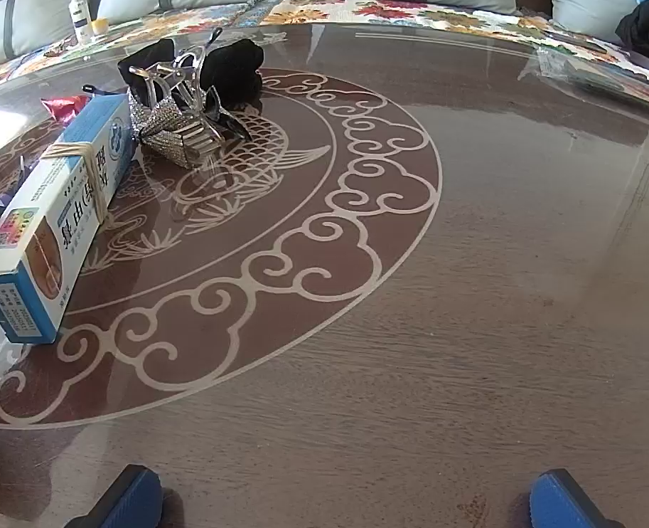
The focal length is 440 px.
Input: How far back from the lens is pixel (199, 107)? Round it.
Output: 23 cm
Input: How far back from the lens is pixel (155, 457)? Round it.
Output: 11 cm
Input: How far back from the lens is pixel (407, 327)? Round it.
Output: 14 cm
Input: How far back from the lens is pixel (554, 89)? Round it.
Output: 34 cm
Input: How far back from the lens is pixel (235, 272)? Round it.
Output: 17 cm
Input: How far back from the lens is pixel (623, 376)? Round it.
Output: 13 cm
